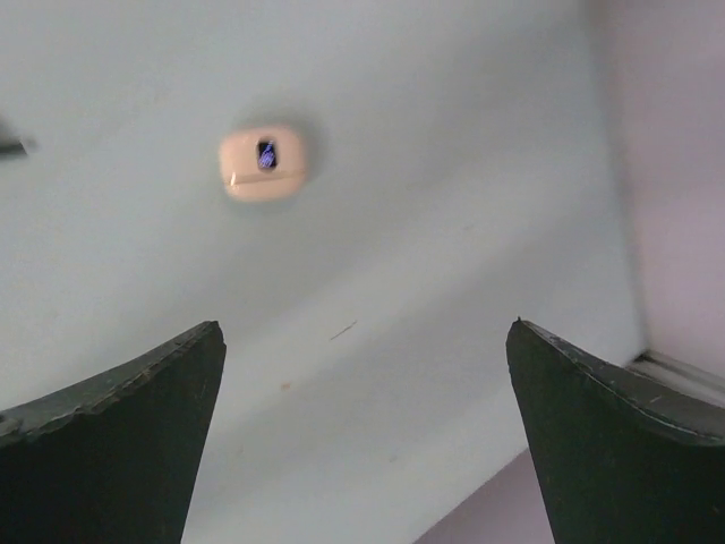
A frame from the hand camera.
From where the camera is, is the spot at (286, 418) the more distant one compared to the spot at (31, 432)?
[A] Yes
[B] No
Answer: [A]
What depth does the camera see the spot at (589, 105) at?
[A] 17.5 inches
[B] 8.3 inches
[C] 3.9 inches
Answer: [A]
i need the depth for the spot at (496, 447)
[A] 19.6 inches
[B] 55.0 inches
[C] 32.8 inches
[D] 11.7 inches
Answer: [A]
